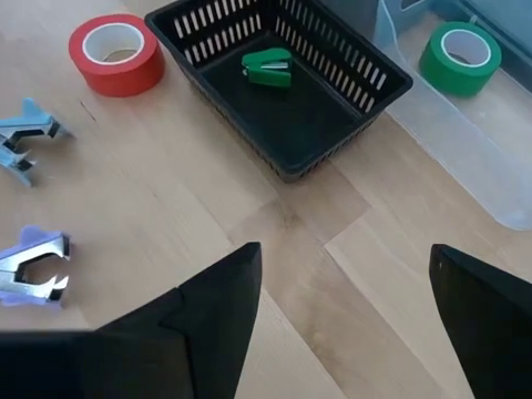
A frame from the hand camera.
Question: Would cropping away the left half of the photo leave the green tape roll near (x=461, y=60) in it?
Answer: yes

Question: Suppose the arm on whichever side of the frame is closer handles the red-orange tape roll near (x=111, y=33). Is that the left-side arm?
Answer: yes

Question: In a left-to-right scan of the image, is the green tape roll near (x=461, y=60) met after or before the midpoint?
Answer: after

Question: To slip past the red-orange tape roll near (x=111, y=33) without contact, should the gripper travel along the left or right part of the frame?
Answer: right

